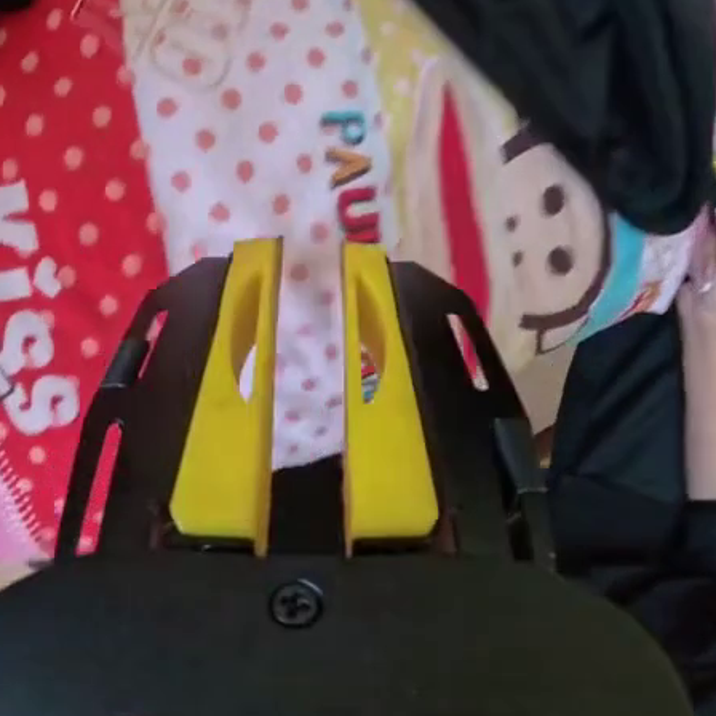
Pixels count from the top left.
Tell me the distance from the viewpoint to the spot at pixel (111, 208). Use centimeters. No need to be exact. 15 centimeters
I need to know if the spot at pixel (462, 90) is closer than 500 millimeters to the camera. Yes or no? yes
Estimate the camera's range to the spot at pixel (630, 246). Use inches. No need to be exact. 12 inches
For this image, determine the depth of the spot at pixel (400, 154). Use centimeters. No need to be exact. 19 centimeters
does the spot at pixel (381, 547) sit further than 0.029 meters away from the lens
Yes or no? yes
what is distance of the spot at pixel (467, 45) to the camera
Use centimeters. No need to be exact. 19 centimeters
